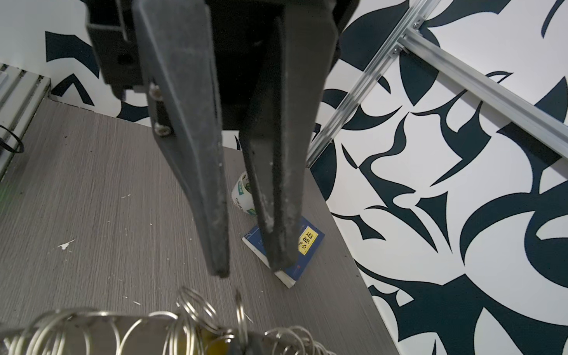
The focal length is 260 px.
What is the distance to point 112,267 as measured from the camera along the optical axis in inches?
13.26

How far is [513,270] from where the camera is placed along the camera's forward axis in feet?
1.596

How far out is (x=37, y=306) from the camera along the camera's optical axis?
26.0cm

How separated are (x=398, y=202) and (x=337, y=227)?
0.161 metres

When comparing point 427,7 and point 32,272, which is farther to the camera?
point 427,7

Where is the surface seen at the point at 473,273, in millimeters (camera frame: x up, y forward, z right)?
(-168, 525, 339)

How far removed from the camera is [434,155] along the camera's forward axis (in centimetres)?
62.4

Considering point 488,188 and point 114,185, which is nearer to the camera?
point 114,185

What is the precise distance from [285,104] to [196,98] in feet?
0.096

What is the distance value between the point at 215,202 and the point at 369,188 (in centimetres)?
69.7

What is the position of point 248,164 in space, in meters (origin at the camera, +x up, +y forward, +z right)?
(0.006, 0.125, -0.018)

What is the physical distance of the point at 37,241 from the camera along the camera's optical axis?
30.5cm

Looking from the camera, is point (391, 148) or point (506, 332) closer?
point (506, 332)

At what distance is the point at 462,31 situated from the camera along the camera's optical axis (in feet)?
2.082

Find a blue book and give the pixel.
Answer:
(302, 261)

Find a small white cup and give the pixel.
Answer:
(243, 197)

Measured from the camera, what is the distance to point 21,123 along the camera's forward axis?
40.9cm

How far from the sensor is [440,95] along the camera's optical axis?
64.0 cm

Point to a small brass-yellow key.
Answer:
[215, 353]

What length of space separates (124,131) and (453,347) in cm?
77.1
